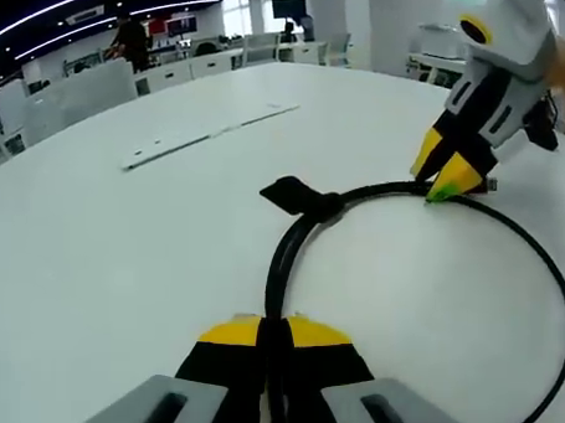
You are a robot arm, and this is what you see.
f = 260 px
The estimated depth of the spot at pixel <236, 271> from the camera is 16.0 cm.
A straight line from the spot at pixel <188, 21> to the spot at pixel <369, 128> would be 546.1 cm long.
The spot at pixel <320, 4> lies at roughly 309.3 cm from the camera.
